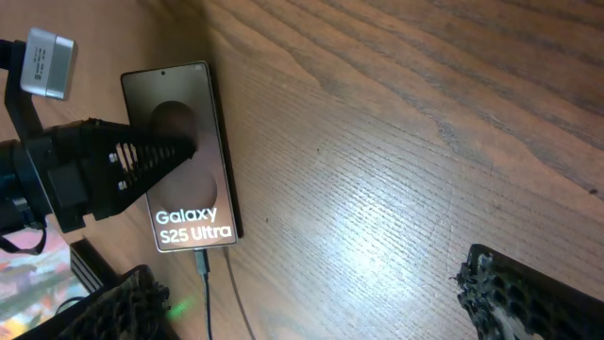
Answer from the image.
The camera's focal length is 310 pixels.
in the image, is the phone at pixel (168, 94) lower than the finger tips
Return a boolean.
False.
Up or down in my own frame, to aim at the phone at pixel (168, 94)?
Up.
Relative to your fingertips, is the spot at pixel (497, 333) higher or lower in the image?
Lower.
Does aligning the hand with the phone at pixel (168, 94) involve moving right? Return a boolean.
False
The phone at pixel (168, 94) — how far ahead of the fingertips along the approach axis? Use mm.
183 millimetres.
